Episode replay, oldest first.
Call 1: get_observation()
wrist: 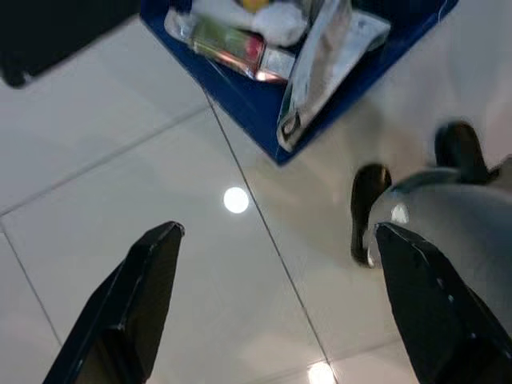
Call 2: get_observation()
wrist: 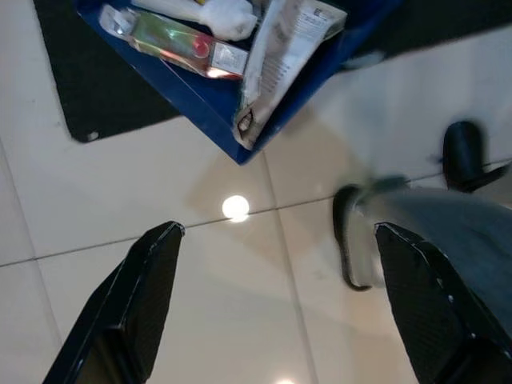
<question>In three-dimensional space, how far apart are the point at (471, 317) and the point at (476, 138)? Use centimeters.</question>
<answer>63.5</answer>
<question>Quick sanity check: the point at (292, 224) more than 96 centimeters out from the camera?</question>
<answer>no</answer>
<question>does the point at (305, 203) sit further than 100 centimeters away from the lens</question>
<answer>no</answer>
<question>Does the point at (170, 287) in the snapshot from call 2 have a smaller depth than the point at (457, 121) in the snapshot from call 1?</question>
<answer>yes</answer>
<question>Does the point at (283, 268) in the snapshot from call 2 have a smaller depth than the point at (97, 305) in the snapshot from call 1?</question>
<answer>no</answer>
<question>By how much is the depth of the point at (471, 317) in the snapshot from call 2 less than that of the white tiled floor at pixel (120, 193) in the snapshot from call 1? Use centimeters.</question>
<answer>63.0</answer>
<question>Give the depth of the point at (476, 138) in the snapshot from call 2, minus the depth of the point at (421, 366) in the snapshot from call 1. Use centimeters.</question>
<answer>50.0</answer>
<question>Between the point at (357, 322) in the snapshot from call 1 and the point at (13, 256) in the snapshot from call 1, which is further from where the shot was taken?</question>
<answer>point at (13, 256) in the snapshot from call 1</answer>
